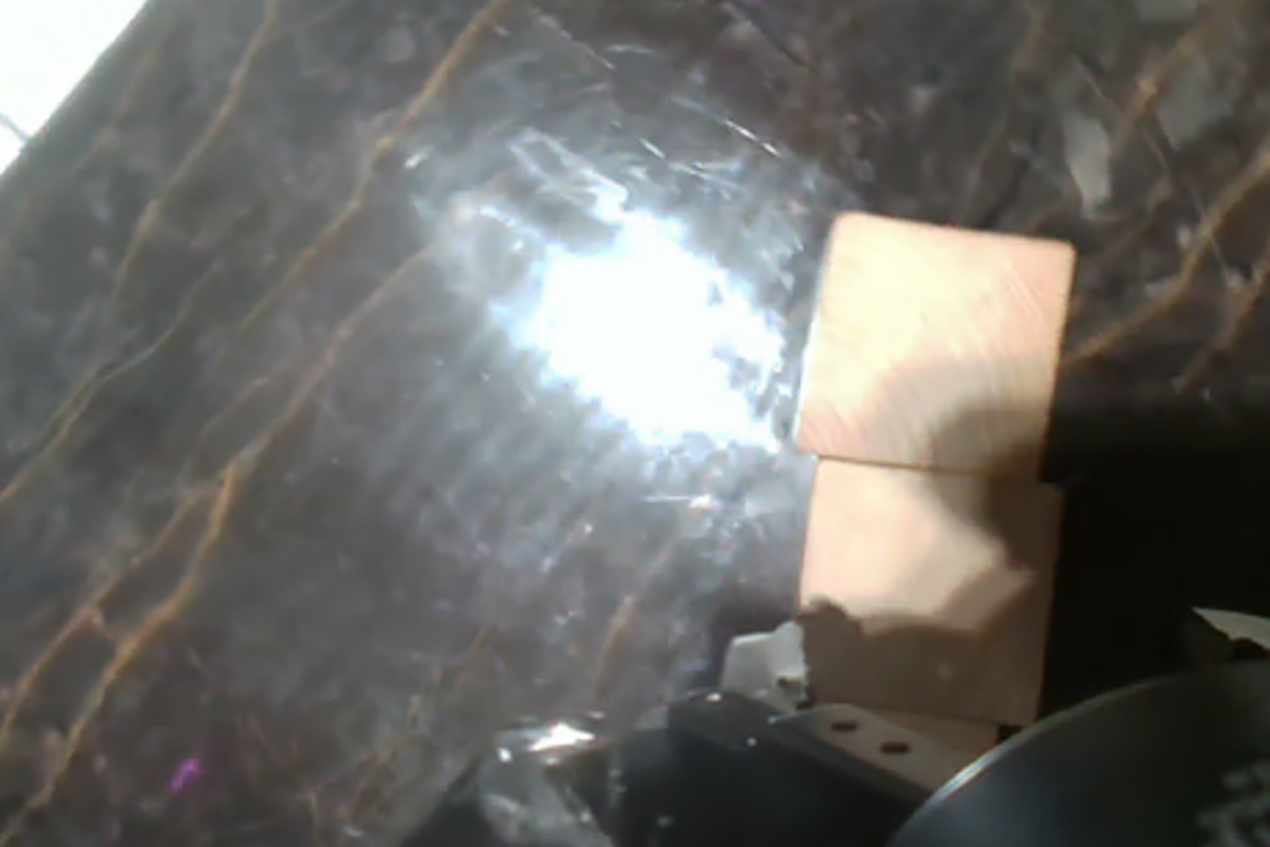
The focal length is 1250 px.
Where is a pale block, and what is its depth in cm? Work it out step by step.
Position in the image: (942, 302)
Opposite edges: (813, 331), (1056, 366)
Size in pixels = √((1056 - 813)² + (366 - 331)²) = 246 px
Physical size ≈ 4.8 cm
Depth = focal length × physical size / size in pixels = 1250 × 4.8 / 246 = 24.4 cm
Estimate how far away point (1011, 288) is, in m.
0.245
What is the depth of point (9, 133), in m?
0.300
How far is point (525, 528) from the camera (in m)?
0.296
